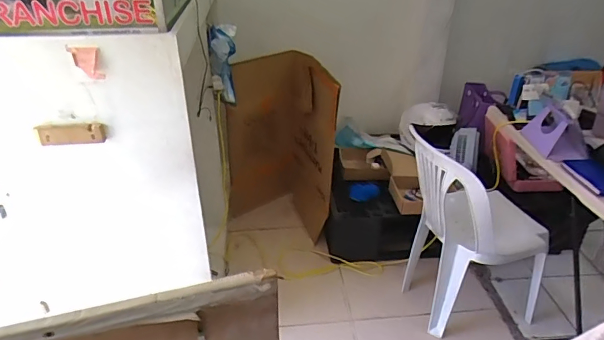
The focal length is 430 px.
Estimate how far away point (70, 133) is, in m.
1.093
